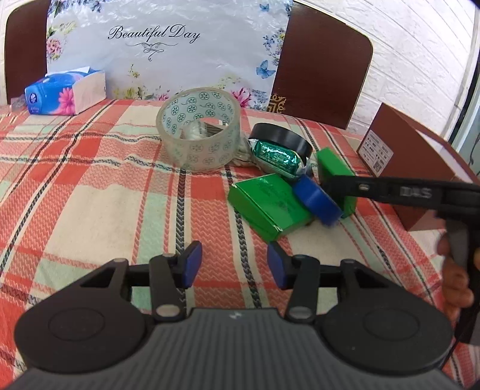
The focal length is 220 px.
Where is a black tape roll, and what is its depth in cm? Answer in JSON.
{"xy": [280, 139], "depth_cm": 22.5}
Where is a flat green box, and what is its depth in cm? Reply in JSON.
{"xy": [267, 207], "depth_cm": 18.3}
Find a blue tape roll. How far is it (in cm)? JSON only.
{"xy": [317, 199], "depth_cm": 19.0}
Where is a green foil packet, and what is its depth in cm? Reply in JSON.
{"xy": [275, 155], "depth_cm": 22.1}
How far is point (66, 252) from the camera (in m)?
0.128
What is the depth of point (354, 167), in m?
0.325
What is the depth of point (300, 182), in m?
0.206
